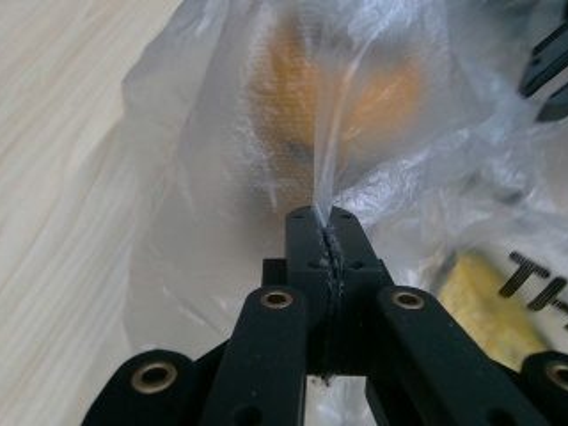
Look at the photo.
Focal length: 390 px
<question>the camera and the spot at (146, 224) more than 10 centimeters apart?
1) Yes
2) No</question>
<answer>1</answer>
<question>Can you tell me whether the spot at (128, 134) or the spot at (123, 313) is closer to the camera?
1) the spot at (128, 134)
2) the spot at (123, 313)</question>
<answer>2</answer>
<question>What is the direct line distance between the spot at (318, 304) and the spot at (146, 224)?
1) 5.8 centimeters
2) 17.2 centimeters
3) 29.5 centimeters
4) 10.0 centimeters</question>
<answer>2</answer>
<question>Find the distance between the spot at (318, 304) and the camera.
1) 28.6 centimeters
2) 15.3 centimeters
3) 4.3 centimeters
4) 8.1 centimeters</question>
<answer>4</answer>
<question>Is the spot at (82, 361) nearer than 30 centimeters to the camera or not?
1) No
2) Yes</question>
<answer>2</answer>
